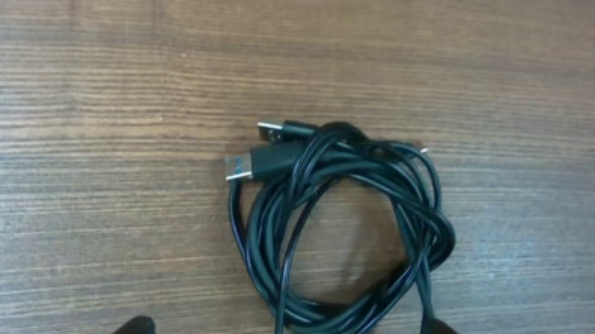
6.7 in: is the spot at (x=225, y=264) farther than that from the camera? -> yes
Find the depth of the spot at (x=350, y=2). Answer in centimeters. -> 26.2
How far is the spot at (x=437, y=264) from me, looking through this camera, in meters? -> 0.246
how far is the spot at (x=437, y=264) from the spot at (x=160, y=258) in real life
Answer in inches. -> 5.3
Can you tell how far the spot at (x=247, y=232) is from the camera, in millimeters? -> 220
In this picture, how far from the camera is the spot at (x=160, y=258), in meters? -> 0.217
